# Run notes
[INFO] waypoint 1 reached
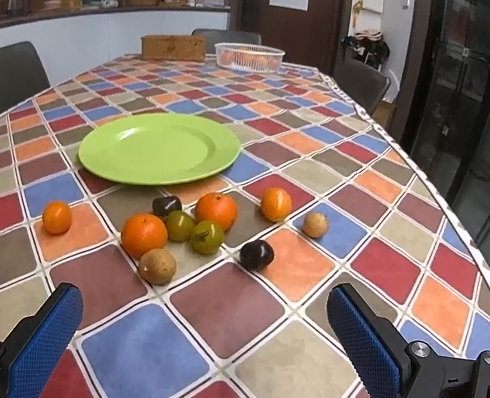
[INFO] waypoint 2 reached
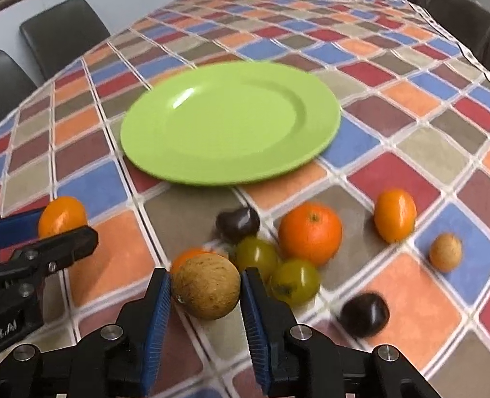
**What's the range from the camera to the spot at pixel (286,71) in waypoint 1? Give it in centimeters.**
107.9 cm.

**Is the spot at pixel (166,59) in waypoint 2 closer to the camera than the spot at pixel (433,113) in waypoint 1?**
Yes.

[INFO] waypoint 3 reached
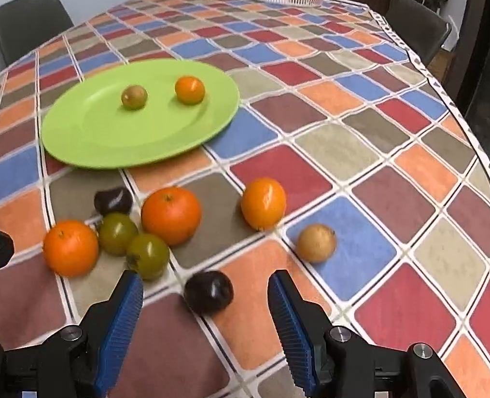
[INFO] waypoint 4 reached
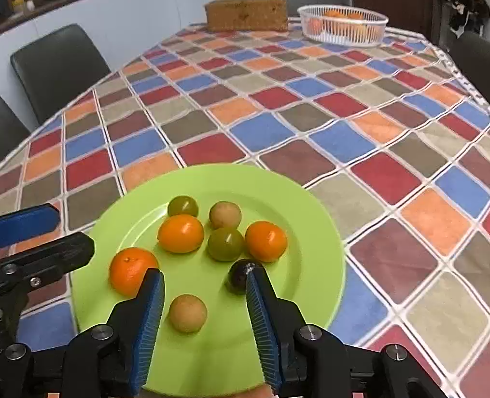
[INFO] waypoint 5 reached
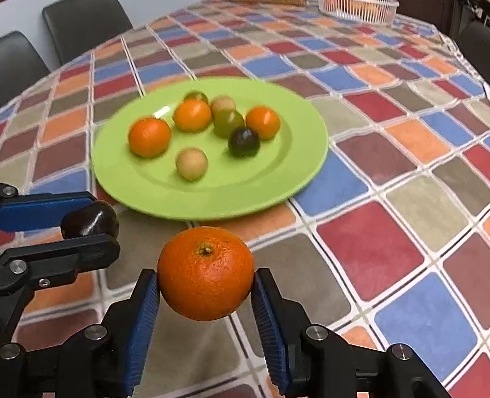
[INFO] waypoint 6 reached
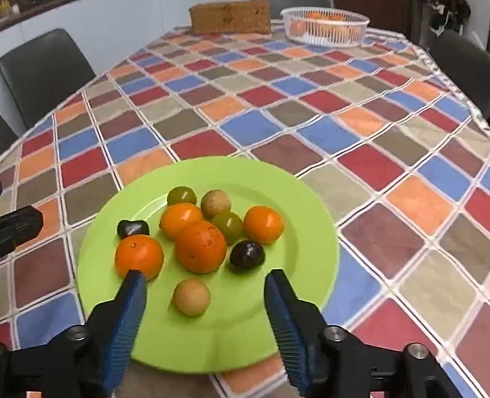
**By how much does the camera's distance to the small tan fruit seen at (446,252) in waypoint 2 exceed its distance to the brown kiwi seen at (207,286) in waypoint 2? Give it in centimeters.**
5.2 cm.

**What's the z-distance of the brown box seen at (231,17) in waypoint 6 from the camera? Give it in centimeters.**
81.0 cm.

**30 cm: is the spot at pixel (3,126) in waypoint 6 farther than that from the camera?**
Yes.

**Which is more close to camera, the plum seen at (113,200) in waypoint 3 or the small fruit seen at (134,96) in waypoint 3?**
The plum.

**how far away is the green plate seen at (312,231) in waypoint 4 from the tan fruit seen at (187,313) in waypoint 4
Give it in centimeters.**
12.0 cm.

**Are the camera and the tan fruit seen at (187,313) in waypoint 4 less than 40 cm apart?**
Yes.

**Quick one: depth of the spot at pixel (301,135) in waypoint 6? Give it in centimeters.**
38.4 cm.

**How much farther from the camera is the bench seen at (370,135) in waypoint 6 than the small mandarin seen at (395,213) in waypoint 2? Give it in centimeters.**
20.3 cm.

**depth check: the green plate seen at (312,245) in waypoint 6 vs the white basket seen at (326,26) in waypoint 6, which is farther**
The white basket.

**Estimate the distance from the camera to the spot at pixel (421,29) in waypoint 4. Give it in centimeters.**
174.5 cm.

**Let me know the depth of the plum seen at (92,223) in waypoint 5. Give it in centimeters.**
12.2 cm.

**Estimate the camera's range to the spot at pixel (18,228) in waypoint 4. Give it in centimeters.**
13.1 cm.

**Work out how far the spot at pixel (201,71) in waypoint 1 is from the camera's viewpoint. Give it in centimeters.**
89.2 cm.

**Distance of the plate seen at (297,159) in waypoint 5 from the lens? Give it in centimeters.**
24.4 cm.

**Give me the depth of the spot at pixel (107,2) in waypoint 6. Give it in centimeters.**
117.7 cm.

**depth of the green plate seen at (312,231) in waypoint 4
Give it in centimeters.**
24.2 cm.

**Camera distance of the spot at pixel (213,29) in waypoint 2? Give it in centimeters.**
55.1 cm.

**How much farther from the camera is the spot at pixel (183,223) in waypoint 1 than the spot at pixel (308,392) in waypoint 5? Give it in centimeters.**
19.0 cm.

